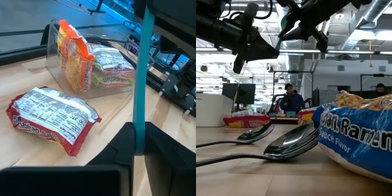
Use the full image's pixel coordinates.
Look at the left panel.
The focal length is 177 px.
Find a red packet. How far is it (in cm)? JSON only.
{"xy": [52, 119], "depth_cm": 25.3}
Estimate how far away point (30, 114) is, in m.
0.256
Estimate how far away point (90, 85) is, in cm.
38.9
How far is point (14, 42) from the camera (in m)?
1.917
